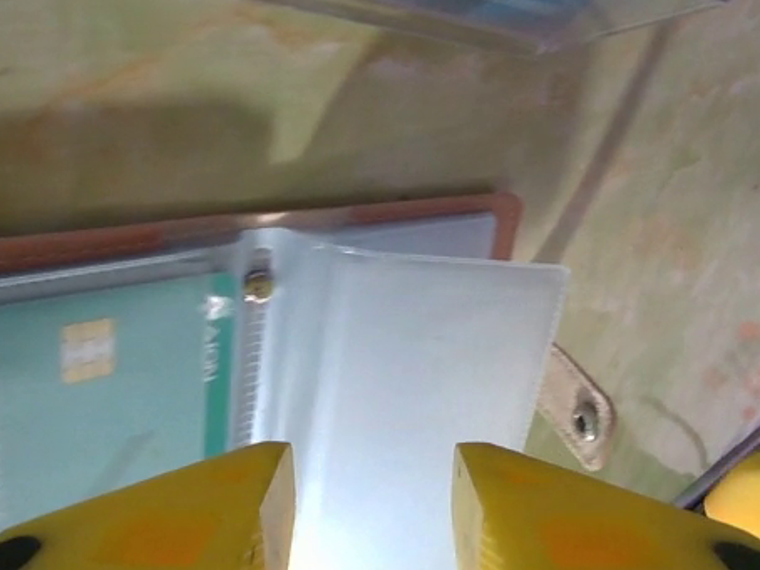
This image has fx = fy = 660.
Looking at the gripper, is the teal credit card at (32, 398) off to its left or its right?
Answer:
Left!
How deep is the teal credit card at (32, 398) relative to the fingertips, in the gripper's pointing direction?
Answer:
Around 9 millimeters to go.
